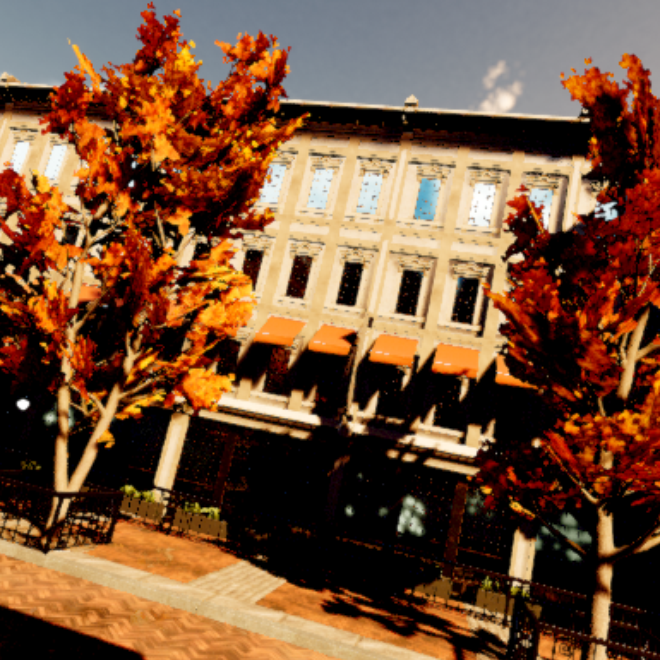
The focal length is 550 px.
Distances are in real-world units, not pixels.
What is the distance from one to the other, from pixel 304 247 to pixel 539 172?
23.8 feet

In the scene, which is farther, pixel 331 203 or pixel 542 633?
pixel 331 203

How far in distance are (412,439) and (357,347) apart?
3130 mm

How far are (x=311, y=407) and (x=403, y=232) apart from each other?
5873mm

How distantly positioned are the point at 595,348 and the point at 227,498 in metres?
11.2

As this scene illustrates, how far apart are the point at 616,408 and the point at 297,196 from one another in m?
11.7

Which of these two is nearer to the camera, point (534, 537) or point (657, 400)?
point (657, 400)

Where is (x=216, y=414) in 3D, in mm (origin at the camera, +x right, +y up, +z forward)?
(-3329, -2488, 15956)

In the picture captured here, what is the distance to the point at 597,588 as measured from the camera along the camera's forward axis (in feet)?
27.1

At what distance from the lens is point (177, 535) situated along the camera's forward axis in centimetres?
1351

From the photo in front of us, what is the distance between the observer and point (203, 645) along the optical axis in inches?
280

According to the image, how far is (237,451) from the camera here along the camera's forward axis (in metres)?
15.8

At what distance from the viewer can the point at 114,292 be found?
11.1m

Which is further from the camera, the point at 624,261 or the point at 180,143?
the point at 180,143

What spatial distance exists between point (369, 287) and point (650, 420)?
9552 millimetres

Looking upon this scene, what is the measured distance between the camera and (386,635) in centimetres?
905

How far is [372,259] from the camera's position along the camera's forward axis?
1668 cm

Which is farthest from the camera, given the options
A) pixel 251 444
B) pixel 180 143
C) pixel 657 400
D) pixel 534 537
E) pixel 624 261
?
pixel 251 444

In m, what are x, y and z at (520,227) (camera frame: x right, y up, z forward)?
(3.10, 1.66, 9.09)

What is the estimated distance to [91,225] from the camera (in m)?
11.5

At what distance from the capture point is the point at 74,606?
7.47 metres

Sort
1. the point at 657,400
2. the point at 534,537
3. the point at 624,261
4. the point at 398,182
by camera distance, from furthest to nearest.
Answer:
the point at 398,182, the point at 534,537, the point at 624,261, the point at 657,400

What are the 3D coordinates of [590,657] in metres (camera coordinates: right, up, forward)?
(3.87, -4.88, 8.05)
